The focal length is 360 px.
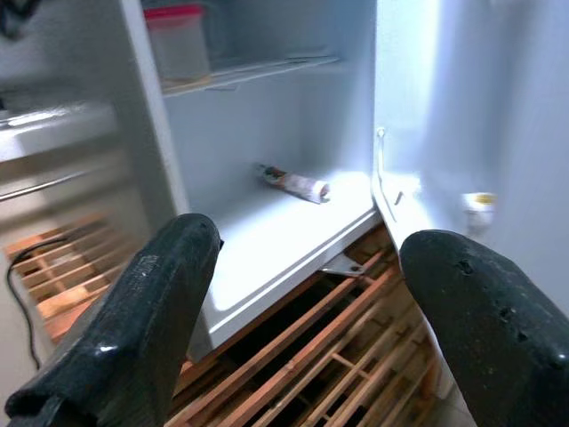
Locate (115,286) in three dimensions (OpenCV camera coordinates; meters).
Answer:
(-0.030, 0.014, 0.066)

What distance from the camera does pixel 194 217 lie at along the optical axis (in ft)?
0.314

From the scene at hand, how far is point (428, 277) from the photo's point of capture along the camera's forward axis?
90 millimetres

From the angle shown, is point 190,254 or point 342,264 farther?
point 342,264

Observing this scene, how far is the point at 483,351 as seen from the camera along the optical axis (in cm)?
6.9

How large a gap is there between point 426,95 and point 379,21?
107mm

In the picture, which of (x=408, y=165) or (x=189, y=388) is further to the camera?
(x=408, y=165)

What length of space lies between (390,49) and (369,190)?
171mm

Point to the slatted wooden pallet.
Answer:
(329,355)

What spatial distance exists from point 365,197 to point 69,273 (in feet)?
1.353

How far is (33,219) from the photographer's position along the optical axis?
609mm

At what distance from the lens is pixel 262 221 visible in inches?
19.09

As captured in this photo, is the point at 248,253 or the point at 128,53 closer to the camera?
the point at 128,53

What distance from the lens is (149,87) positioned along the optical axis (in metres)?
0.219

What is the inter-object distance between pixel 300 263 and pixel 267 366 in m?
0.110

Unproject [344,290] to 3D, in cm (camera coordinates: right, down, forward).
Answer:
(7.4, 9.4, 41.9)

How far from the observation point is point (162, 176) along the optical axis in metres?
0.245

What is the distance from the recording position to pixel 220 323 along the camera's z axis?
310 millimetres
